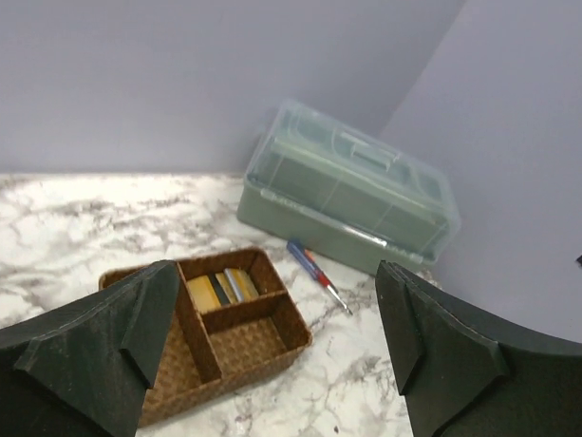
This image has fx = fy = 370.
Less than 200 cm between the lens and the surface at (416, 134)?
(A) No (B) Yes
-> B
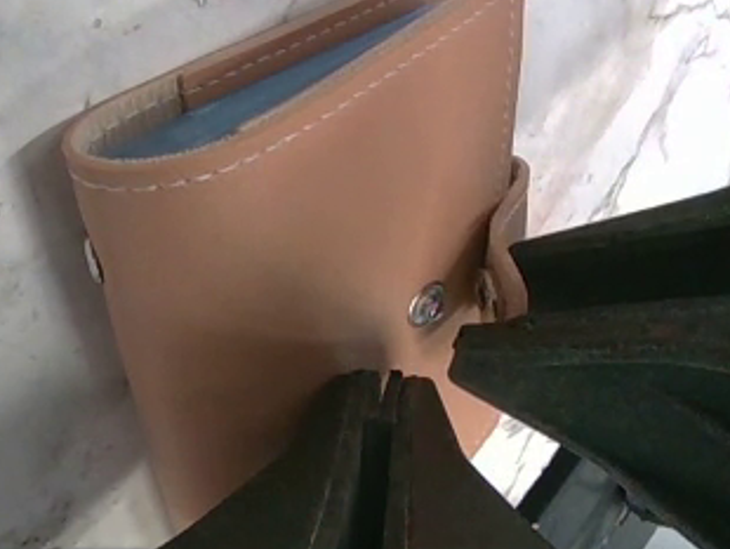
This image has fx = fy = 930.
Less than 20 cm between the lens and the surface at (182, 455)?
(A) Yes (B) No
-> A
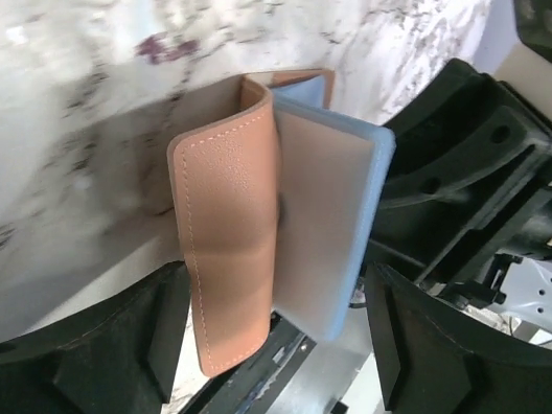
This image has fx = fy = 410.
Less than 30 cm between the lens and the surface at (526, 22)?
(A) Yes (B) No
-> A
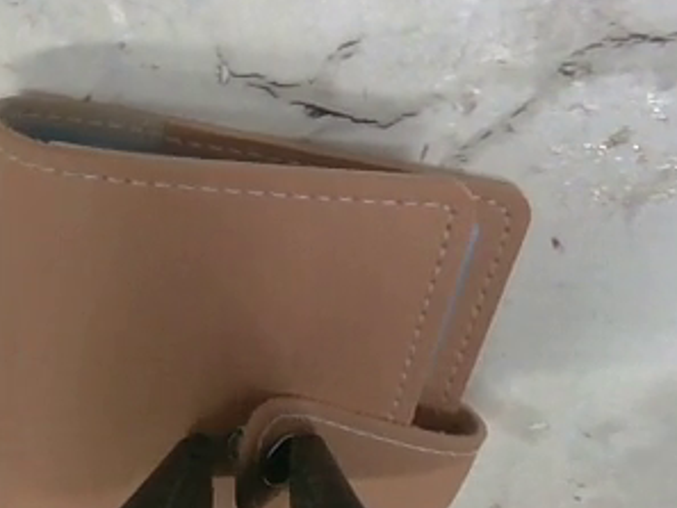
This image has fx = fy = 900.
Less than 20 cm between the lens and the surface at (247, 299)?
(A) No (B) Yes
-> B
